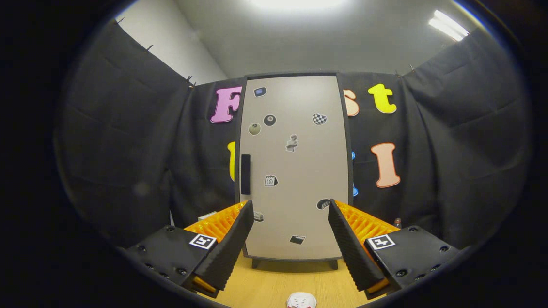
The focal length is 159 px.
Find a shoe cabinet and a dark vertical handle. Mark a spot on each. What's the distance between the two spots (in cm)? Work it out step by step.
Shoe cabinet: pixel (294, 167), depth ≈ 47.6 cm
Dark vertical handle: pixel (245, 174), depth ≈ 46.8 cm
Offset across the image ≈ 15.3 cm
Depth offset = 47.6 - 46.8 = 0.8 cm
Total distance = √(offset across the image² + depth offset²) = √(15.3² + 0.8²) = 15.3 cm
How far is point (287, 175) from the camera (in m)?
0.472
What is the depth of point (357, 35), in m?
1.458
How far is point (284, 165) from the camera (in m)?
0.479
